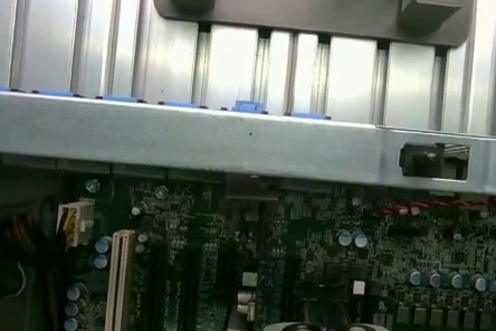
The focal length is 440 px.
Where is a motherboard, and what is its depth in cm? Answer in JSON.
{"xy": [177, 254], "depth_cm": 26.9}
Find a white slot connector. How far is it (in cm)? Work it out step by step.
Location: (75, 216)
Opposite edges: (75, 202), (75, 246)
Size in pixels = 246 - 202 = 44 px
Actual size ~ 2.4 cm
Distance from the camera = focal length * actual size / size in pixels = 440 * 2.4 / 44 = 24.0 cm
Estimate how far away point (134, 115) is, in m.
0.120
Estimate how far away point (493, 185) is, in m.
0.124
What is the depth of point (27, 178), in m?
0.226
